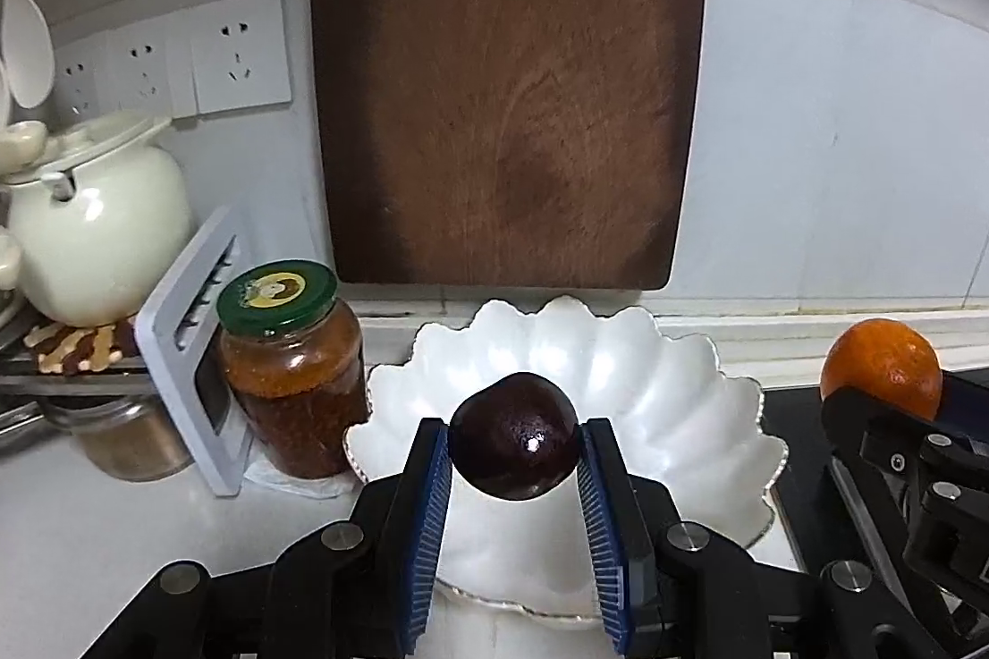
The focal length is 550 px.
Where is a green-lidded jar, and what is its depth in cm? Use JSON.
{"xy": [291, 370], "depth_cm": 32.2}
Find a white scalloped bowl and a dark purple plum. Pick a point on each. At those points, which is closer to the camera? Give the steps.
White scalloped bowl: pixel (689, 428), depth ≈ 40.0 cm
Dark purple plum: pixel (515, 436), depth ≈ 11.3 cm
Depths: 11.3 < 40.0
Answer: dark purple plum
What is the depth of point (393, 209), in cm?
40.0
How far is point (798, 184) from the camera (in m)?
0.419
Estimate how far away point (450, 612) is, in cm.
29.4
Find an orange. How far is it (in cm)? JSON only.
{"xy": [882, 361], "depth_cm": 14.2}
